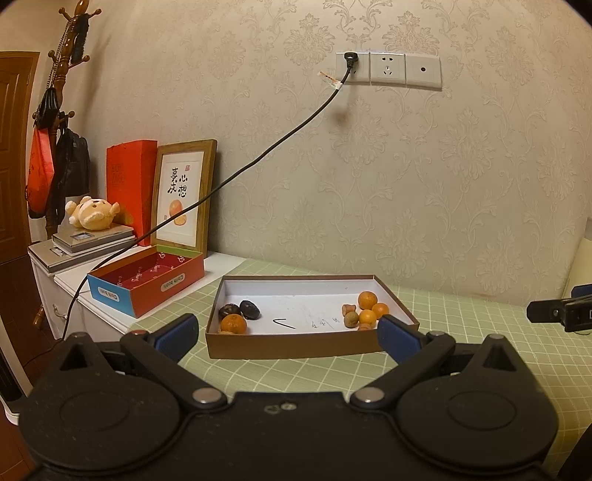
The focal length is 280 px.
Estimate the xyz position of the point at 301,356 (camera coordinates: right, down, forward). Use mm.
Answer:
(16, 150, 378)

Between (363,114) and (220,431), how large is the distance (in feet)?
2.164

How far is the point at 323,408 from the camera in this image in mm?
57

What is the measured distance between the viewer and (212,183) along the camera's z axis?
0.784 meters

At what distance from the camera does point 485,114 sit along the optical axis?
0.447 meters

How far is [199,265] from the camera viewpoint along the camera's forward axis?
24.41 inches

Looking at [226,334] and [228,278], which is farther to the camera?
[228,278]

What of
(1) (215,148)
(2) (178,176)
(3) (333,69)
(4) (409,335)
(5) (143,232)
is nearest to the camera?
(4) (409,335)

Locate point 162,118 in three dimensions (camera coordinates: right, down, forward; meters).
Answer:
(-0.443, -0.466, 0.805)

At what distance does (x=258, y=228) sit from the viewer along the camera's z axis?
76.3cm

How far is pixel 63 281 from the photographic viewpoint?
54.3 cm

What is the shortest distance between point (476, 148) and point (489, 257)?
0.255 meters

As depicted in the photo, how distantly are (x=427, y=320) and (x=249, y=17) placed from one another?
36.21 inches

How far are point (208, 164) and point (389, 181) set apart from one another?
475mm

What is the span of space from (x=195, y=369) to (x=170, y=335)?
28.0 centimetres

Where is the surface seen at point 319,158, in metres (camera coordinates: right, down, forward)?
(0.072, -0.228, 0.642)

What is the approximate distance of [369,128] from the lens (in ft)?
1.887

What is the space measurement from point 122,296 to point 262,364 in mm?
289

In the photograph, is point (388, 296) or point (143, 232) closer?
point (388, 296)

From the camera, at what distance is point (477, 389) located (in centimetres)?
5.4

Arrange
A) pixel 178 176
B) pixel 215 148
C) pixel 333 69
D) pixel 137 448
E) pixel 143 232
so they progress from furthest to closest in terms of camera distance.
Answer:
1. pixel 143 232
2. pixel 178 176
3. pixel 215 148
4. pixel 333 69
5. pixel 137 448

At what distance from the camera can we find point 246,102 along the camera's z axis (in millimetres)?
673

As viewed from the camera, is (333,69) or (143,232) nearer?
(333,69)
